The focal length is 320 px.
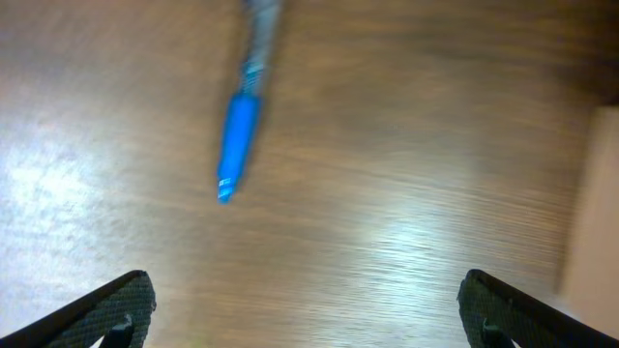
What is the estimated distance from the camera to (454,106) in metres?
0.147

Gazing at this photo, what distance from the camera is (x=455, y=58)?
0.137 m

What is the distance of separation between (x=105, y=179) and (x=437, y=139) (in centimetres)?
16.9

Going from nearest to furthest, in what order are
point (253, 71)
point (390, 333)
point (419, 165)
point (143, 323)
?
point (143, 323) < point (253, 71) < point (419, 165) < point (390, 333)

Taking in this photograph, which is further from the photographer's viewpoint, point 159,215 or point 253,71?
point 159,215

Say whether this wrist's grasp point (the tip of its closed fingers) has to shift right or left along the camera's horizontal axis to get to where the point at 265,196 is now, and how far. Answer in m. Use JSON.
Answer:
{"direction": "left", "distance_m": 0.023}

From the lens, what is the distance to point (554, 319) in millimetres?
64

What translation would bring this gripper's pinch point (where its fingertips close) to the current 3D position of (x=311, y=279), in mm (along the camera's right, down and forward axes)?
(2, 31, 99)

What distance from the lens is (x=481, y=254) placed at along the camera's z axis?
188 mm

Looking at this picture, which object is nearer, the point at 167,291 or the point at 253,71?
the point at 253,71

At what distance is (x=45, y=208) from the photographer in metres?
0.167

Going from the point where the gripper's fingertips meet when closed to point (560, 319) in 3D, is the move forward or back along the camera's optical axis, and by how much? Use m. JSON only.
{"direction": "back", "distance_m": 0.032}

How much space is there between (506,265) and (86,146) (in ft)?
0.802

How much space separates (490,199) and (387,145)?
69mm

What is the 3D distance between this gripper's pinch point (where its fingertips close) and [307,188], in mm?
75

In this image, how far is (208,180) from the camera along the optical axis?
0.531ft

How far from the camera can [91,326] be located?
0.069 meters

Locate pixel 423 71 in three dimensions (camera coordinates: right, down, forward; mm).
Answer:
(50, -46, 140)

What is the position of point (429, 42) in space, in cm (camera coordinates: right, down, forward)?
(5.1, -5.7, 13.4)

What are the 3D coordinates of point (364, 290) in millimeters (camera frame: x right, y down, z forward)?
(34, 74, 200)

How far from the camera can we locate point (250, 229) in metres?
0.176

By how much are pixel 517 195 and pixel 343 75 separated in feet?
0.383

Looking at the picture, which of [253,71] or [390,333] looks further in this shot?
[390,333]

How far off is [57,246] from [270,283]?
0.124 meters

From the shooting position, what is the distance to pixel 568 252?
189 mm

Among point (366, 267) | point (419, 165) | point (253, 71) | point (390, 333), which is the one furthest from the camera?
point (390, 333)

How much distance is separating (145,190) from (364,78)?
0.124 metres
